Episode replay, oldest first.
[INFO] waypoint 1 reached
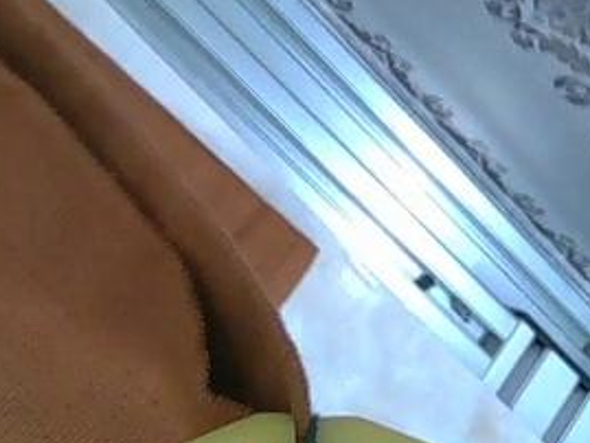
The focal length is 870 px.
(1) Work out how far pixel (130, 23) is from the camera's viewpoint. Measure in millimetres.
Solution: about 259 millimeters
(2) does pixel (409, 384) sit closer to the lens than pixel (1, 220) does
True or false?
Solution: false
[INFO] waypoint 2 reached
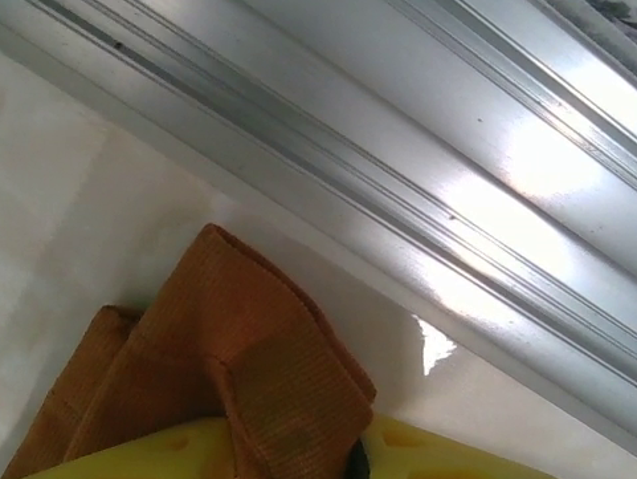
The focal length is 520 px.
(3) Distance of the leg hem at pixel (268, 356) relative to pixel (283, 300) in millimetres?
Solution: about 9 millimeters
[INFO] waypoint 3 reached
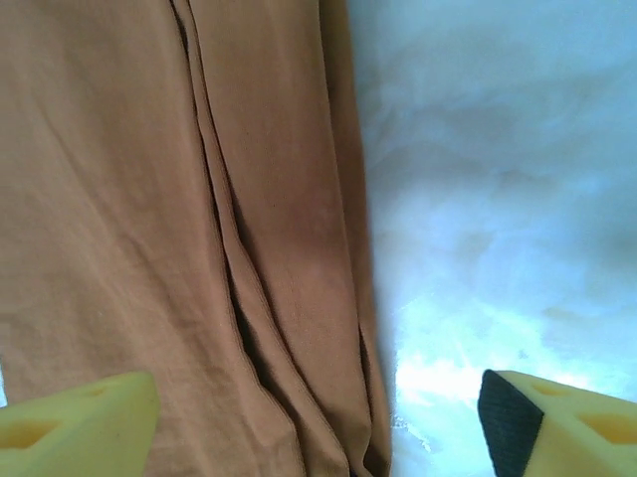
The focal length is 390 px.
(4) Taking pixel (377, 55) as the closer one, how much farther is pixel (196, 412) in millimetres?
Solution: about 43 millimeters
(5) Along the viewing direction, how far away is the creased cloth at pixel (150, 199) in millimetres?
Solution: about 188 millimeters
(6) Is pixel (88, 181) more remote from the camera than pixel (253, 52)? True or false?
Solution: true
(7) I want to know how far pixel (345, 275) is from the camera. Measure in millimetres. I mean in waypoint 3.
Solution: about 154 millimeters
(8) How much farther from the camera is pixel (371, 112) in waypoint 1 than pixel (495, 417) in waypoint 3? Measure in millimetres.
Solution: 245 millimeters
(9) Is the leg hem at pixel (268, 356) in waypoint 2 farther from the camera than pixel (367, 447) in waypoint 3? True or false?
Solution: false
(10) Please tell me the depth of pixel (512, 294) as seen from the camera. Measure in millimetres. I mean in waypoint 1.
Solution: about 348 millimeters
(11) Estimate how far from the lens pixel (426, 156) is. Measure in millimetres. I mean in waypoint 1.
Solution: about 343 millimeters
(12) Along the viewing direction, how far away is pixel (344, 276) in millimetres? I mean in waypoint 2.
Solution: about 89 millimeters
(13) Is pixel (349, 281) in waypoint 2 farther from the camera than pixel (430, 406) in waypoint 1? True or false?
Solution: false
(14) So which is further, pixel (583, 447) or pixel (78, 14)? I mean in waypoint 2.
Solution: pixel (583, 447)
